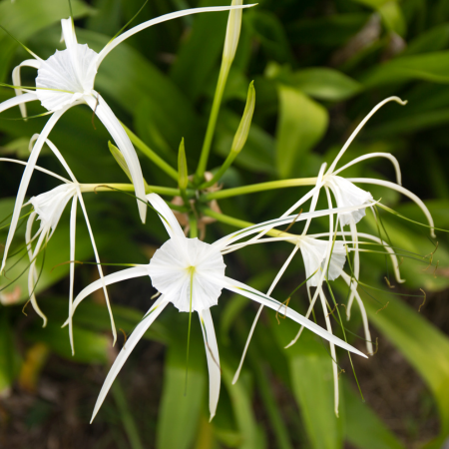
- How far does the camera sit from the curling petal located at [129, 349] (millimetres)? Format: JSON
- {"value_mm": 263}
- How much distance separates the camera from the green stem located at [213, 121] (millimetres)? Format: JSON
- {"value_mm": 309}
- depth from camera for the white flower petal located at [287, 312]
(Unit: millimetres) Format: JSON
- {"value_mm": 274}
